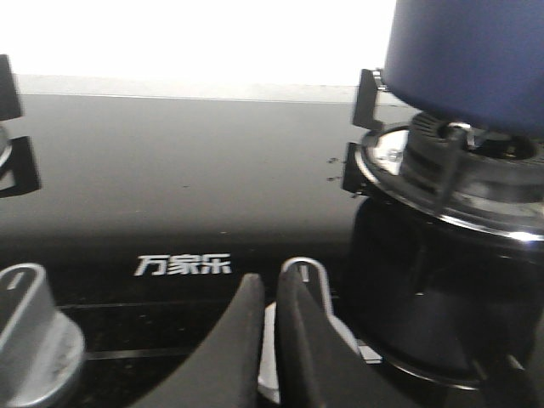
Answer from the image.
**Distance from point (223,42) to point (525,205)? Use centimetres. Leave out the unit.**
39.0

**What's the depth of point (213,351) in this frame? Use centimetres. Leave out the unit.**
7.8

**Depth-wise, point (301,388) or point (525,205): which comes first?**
point (301,388)

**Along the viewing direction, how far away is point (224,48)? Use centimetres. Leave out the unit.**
53.1

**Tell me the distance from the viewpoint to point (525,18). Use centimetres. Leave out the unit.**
20.6

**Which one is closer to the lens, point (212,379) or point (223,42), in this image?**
point (212,379)

